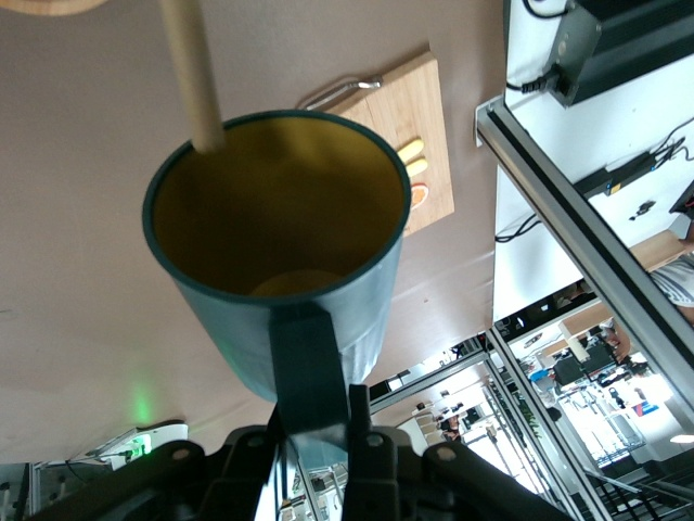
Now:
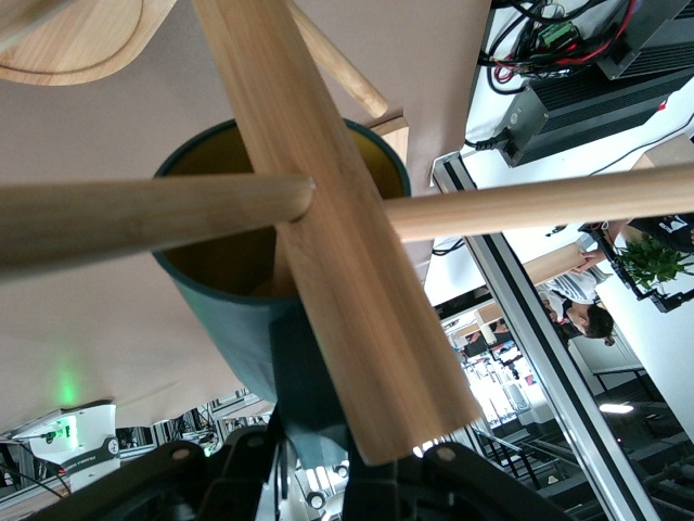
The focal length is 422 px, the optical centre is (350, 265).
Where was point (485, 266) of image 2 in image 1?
[548, 213]
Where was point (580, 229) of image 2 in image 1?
[672, 210]
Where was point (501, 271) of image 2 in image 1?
[568, 216]
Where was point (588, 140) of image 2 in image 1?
[659, 64]
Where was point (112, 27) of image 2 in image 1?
out of view
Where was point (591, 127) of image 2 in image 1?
[662, 44]
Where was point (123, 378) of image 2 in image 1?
[189, 393]
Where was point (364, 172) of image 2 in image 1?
moved
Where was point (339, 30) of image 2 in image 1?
out of view
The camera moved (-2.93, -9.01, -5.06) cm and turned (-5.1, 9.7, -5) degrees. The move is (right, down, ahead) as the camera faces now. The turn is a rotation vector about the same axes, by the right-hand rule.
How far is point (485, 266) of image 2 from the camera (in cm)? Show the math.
Match in image 1: (548, 213)
Lens distortion: small
Without the rotation = (548, 213) rotated by (5.1, -9.7, 5) degrees = (474, 192)
Parallax in y = 192 − 266 = -74 px
Pixels from centre = 192 − 265 = -73 px
Depth = (focal length × move down − pixels from centre × move ahead) ÷ parallax = (422 × (-9.01) − (-73) × (-5.06)) ÷ (-74) = (-3802.22 − 369.38) ÷ (-74) = -4171.6 ÷ (-74) = 56.4 cm
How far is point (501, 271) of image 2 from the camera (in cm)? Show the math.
Match in image 1: (568, 216)
Lens distortion: small
Without the rotation = (568, 216) rotated by (5.1, -9.7, 5) degrees = (491, 197)
Parallax in y = 197 − 271 = -74 px
Pixels from centre = 197 − 265 = -68 px
Depth = (focal length × move down − pixels from centre × move ahead) ÷ parallax = (422 × (-9.01) − (-68) × (-5.06)) ÷ (-74) = (-3802.22 − 344.08) ÷ (-74) = -4146.3 ÷ (-74) = 56.0 cm
